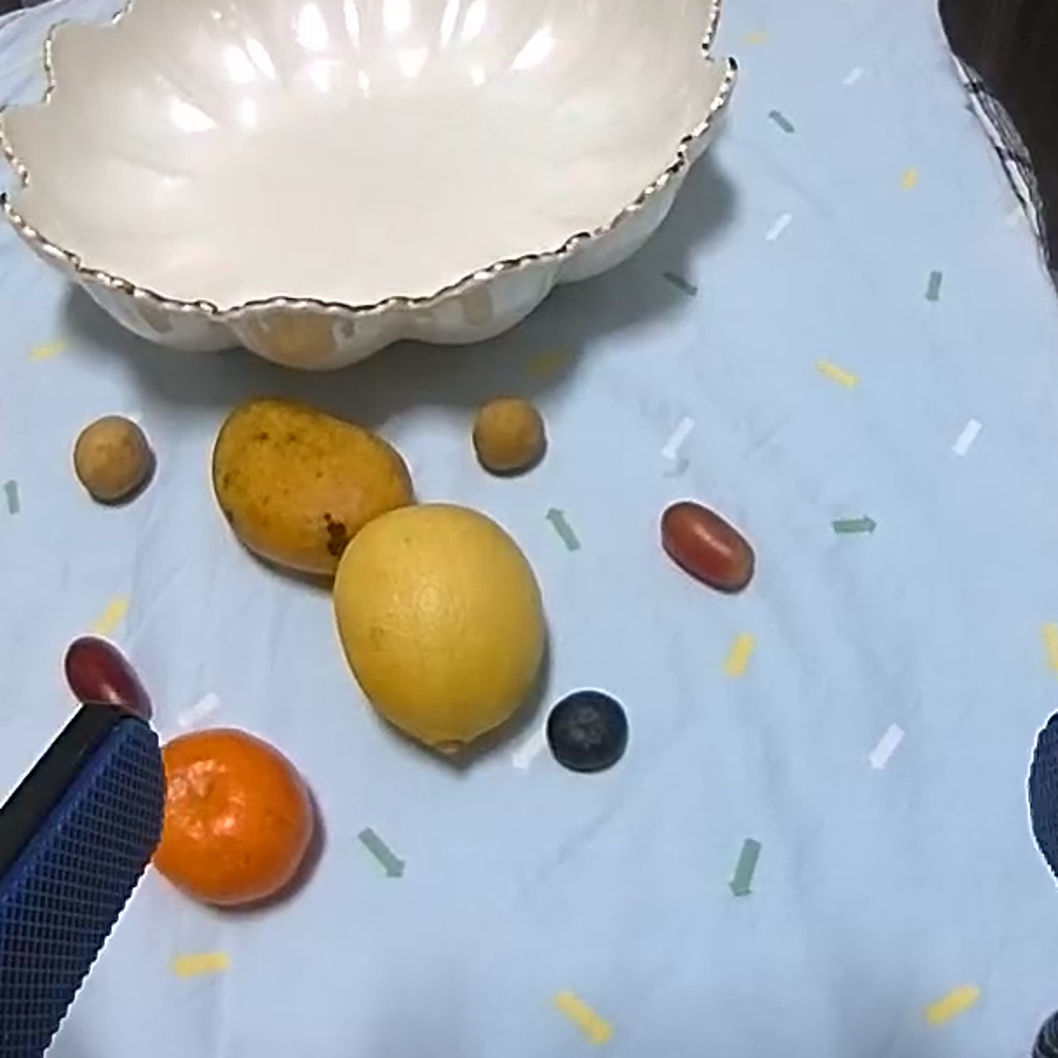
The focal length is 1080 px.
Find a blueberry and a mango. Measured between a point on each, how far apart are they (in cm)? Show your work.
Blueberry: pixel (586, 729), depth ≈ 27.0 cm
Mango: pixel (312, 485), depth ≈ 29.4 cm
Offset across the image ≈ 9.9 cm
Depth offset = 29.4 - 27.0 = 2.4 cm
Distance = sqrt(offset across the image^2 + depth offset^2) = sqrt(9.9^2 + 2.4^2) = 10.2 cm
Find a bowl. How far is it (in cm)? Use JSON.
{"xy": [373, 142], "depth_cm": 44.0}
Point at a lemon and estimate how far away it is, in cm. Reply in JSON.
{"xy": [438, 624], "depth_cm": 25.4}
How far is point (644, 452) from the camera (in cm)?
34.0
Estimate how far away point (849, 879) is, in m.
0.249
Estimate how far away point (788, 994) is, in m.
0.230
